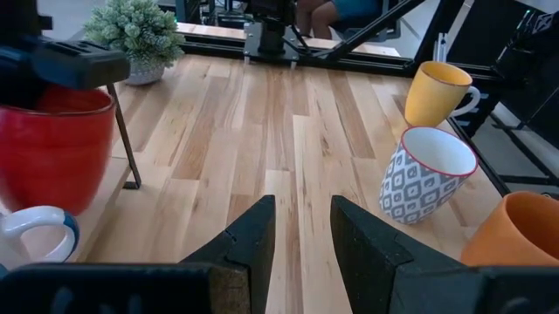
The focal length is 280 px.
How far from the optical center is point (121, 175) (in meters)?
0.312

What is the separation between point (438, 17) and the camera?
0.602 m

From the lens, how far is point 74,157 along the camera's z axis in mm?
208

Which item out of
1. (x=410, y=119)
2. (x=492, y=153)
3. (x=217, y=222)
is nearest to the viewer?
(x=217, y=222)

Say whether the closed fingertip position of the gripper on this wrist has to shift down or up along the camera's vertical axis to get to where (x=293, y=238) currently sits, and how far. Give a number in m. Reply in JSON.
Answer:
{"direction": "down", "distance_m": 0.074}

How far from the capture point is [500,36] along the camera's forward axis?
2.342 meters

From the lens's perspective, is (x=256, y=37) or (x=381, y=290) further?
(x=256, y=37)

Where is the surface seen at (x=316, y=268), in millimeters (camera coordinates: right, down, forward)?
(39, 120, 310)

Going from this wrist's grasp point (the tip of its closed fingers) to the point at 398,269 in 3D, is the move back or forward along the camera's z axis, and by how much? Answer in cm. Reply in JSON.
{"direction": "back", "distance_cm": 5.1}

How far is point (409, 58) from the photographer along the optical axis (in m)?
0.723

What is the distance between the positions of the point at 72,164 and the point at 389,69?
0.670m

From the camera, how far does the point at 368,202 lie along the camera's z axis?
0.387 meters

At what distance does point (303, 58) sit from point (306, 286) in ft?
1.711

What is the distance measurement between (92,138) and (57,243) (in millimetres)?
114

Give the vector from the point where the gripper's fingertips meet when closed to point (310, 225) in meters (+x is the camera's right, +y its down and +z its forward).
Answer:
(0.026, 0.063, 0.240)

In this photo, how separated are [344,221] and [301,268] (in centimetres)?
24.2

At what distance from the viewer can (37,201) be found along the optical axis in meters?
0.211

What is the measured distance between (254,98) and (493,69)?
658 millimetres

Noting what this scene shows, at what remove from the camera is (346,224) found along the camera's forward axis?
87mm

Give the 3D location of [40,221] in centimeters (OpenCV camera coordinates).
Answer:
(-15.8, 4.1, 18.3)

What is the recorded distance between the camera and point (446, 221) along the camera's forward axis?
37.9 centimetres

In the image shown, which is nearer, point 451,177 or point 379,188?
point 451,177

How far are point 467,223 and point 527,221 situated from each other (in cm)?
8.4

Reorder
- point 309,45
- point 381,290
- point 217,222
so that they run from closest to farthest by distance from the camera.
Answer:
point 381,290, point 217,222, point 309,45

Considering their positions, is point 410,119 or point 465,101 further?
point 465,101

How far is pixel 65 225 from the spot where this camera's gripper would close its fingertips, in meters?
0.185

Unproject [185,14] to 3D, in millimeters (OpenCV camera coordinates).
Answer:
(-605, -916, 1773)
